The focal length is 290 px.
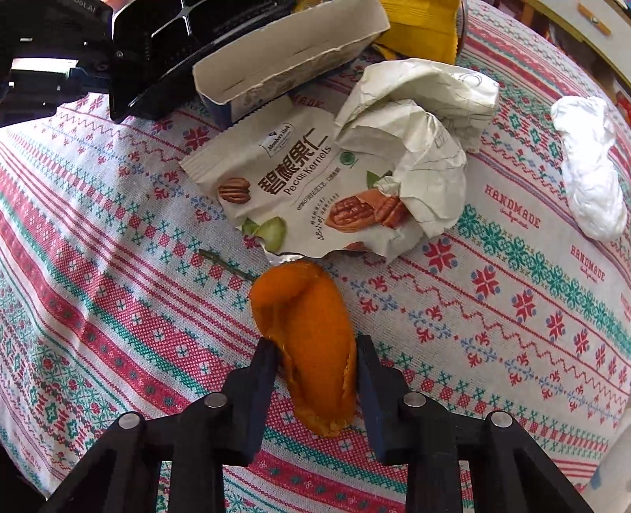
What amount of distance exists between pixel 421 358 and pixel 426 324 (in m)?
0.016

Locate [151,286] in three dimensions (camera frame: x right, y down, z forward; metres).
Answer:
(-0.091, 0.011, 0.144)

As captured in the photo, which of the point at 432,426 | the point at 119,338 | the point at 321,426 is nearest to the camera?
the point at 432,426

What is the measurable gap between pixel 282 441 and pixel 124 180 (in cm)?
18.2

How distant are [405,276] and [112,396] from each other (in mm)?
181

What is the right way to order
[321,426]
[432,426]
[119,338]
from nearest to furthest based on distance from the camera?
[432,426] → [321,426] → [119,338]

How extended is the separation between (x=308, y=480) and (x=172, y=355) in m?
0.097

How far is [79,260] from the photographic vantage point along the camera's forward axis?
0.148 meters

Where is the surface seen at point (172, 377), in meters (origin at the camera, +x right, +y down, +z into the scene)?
(-0.077, 0.059, 0.135)

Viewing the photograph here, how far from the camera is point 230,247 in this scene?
5.77 inches

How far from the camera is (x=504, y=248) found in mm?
133

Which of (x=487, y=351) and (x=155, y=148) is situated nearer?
(x=487, y=351)

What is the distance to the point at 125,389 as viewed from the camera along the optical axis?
134mm

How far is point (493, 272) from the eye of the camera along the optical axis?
0.131 metres

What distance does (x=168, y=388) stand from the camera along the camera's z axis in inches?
5.27

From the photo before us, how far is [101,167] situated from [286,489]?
9.39 inches

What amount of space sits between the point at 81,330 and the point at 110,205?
0.084 meters

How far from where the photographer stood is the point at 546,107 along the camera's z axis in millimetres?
145

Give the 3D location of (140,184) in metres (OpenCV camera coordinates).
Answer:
(-0.110, -0.051, 0.156)

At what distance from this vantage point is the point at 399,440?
0.053 metres

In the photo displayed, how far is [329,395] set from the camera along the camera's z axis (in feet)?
0.358

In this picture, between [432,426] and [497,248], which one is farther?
[497,248]
